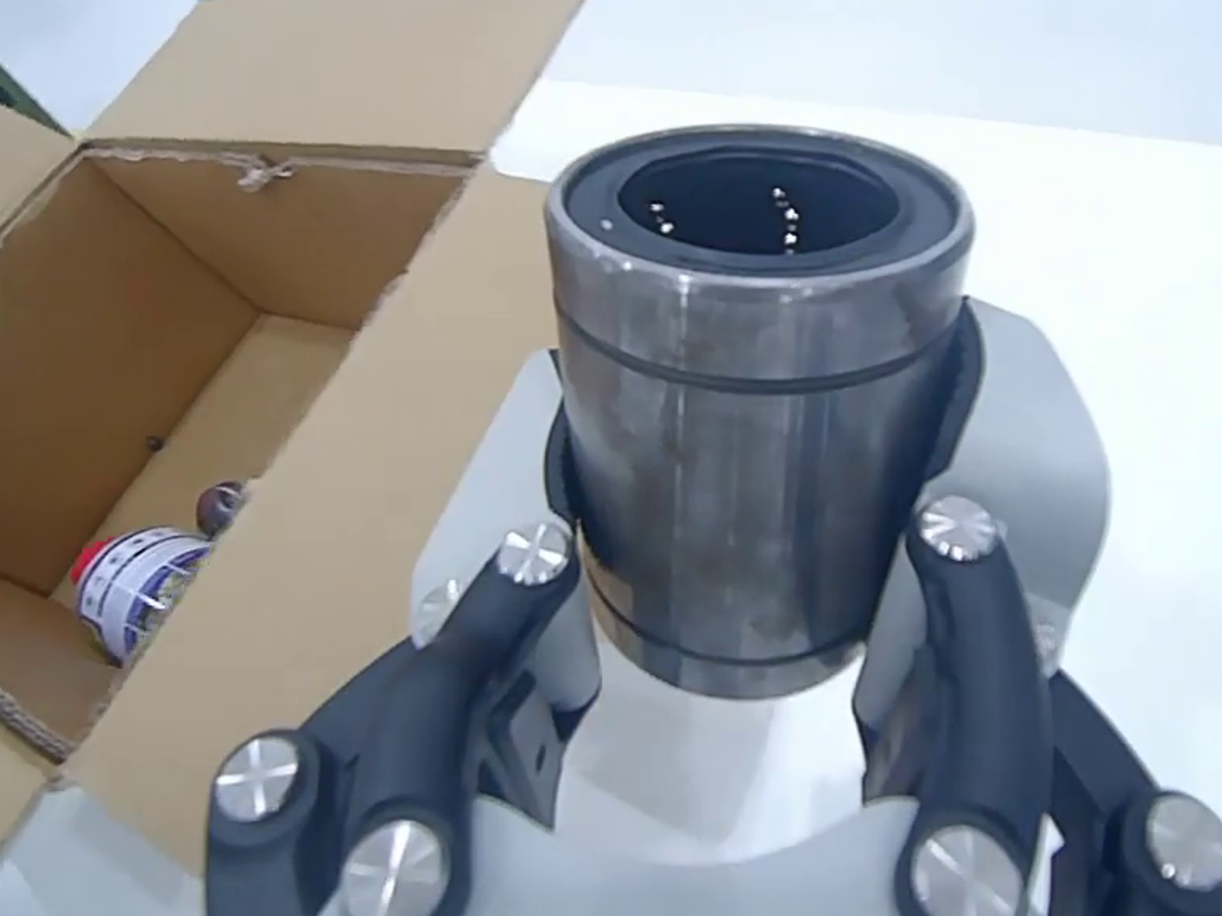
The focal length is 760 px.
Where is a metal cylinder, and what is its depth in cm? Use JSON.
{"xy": [759, 293], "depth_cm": 7.9}
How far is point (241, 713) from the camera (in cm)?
19.2
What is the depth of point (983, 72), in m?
1.508
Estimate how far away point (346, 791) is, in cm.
7.2
